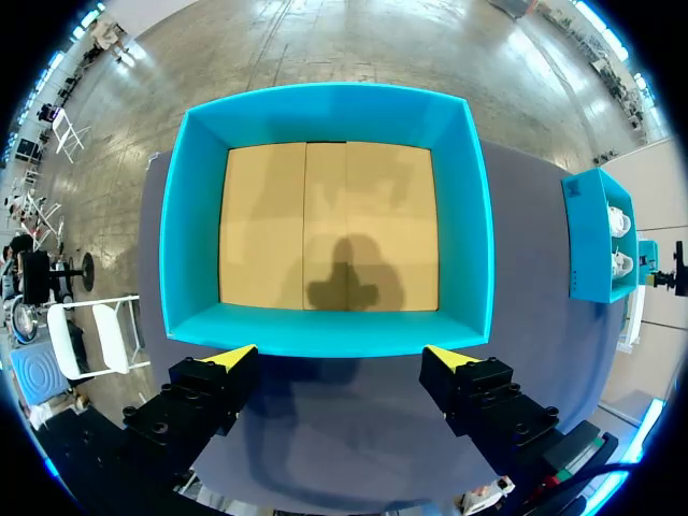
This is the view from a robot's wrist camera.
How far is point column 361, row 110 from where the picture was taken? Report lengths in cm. Close to 25.2 centimetres.
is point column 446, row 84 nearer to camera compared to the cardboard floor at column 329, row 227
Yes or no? No.
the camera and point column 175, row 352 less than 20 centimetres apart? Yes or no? No.
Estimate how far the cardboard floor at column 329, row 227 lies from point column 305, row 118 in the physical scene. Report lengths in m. roughly 0.167 metres
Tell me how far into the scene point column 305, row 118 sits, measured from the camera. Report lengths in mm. Depth: 271 millimetres.
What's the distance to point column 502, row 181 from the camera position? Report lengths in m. Depth: 0.345 metres.
